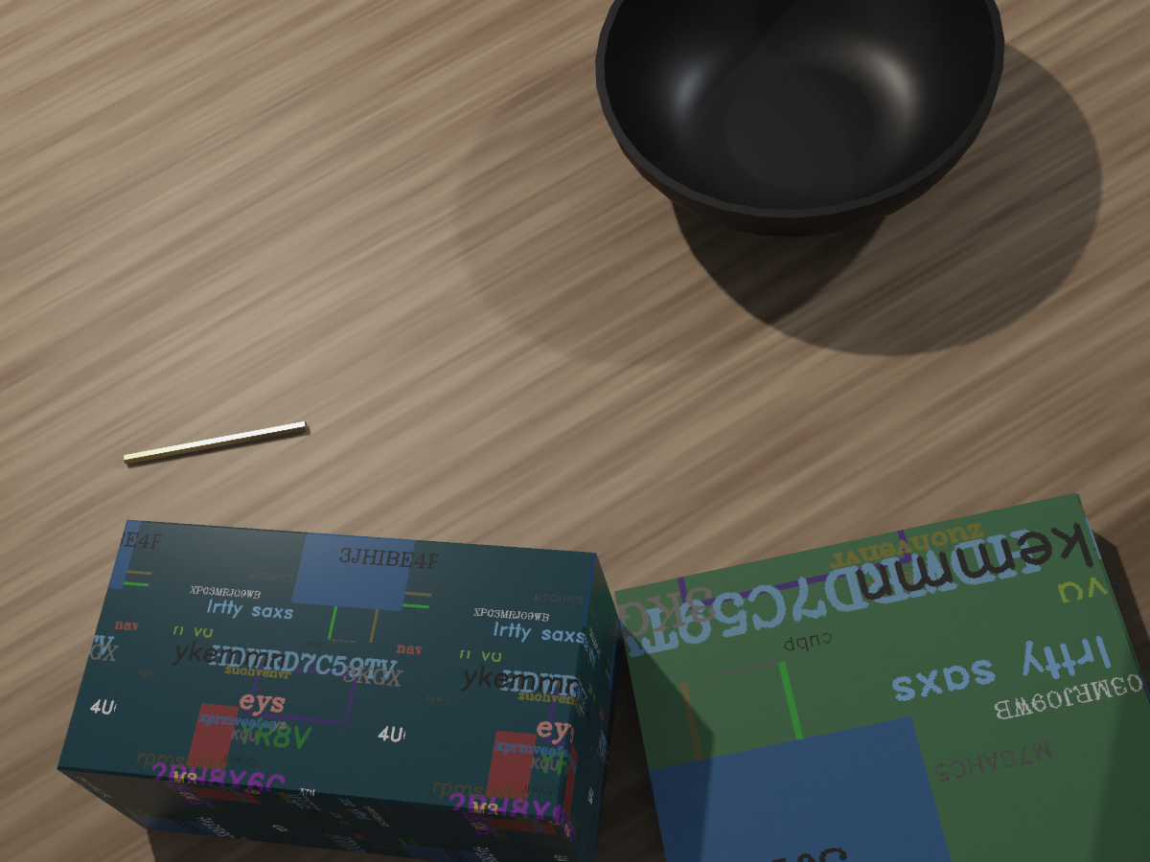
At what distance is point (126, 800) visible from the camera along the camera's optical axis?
469 millimetres

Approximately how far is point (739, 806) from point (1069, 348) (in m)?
0.185

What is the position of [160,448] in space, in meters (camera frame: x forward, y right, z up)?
(0.561, -0.139, -0.006)

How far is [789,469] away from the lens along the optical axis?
20.70 inches

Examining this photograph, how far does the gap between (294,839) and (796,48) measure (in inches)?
12.70

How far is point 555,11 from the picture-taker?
2.061ft

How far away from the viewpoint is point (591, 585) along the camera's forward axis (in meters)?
0.448

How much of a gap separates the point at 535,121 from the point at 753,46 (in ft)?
0.272

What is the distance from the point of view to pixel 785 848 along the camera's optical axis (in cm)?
45.5

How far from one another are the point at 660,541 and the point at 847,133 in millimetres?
163

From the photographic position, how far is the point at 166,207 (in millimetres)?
612

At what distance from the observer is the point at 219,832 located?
1.611ft

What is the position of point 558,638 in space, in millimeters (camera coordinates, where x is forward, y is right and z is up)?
(441, -4, -55)

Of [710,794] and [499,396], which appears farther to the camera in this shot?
[499,396]

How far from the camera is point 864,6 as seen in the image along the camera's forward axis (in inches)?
23.18

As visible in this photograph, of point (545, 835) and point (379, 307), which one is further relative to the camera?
point (379, 307)

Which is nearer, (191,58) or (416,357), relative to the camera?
(416,357)
